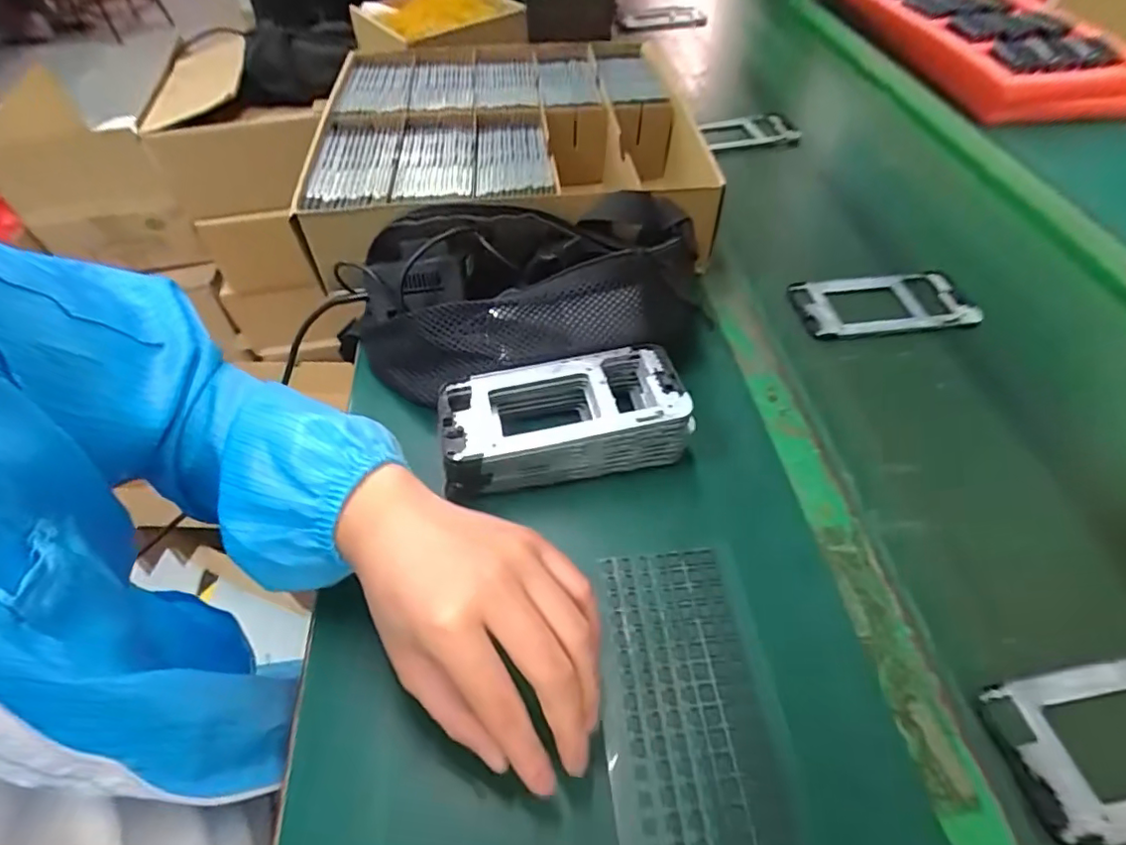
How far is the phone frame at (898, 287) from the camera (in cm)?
51.8
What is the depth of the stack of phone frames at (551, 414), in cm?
38.8
